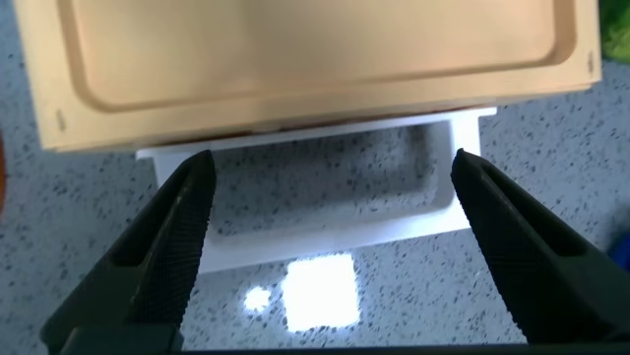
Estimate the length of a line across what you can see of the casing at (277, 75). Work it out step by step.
Actual size ~ 19.2 cm
Edges: (29, 75), (600, 75)
Size in the image = 600 - 29 = 571 px
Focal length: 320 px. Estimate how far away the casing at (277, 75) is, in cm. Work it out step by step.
Distance from the camera = focal length * actual size / size in the image = 320 * 19.2 / 571 = 10.8 cm
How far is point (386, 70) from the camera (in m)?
0.11
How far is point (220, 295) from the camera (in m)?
0.18
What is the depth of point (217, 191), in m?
0.18
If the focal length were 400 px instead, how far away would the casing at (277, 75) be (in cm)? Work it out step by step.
Distance from the camera = focal length * actual size / size in the image = 400 * 19.2 / 571 = 13.5 cm
